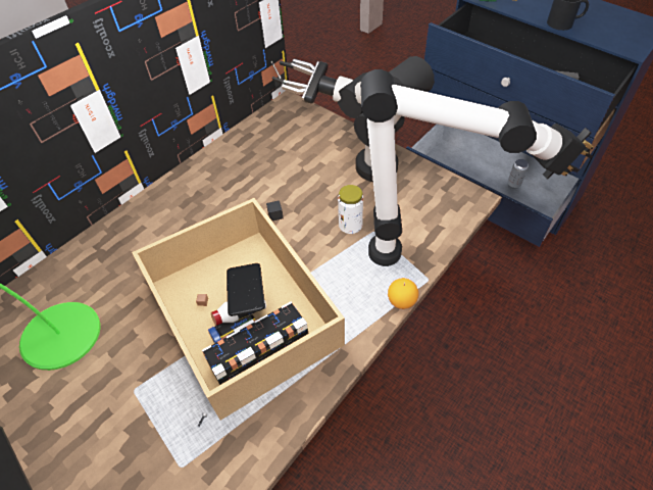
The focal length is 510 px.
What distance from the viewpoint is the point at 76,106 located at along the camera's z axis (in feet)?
3.879

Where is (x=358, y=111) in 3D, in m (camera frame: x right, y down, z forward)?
(0.092, -0.379, 1.454)

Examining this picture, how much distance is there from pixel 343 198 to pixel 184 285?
43.3 cm

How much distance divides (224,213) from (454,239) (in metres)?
0.580

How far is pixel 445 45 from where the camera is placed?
1.717m

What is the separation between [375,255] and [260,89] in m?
0.719

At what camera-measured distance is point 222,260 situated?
129.0cm

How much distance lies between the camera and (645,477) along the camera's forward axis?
157.4 centimetres

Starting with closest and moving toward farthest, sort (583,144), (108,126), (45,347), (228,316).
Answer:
1. (583,144)
2. (228,316)
3. (45,347)
4. (108,126)

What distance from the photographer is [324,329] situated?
1.029 meters

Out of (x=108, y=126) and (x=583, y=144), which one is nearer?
(x=583, y=144)

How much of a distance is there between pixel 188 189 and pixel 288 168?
283 millimetres

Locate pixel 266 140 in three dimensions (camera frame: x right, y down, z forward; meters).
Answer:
(-0.180, -0.317, 1.571)

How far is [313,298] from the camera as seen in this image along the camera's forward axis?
115.7 cm

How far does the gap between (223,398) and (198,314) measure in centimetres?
26.4

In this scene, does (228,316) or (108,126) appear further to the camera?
(108,126)

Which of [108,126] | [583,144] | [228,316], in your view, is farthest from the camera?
[108,126]

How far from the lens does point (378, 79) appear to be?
89.8 cm

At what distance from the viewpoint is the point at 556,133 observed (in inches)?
36.87

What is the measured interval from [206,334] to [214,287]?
0.410 feet

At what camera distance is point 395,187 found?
108.4cm

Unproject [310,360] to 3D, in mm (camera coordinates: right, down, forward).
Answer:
(-33, 246, 1093)

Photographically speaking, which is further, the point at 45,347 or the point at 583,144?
the point at 45,347
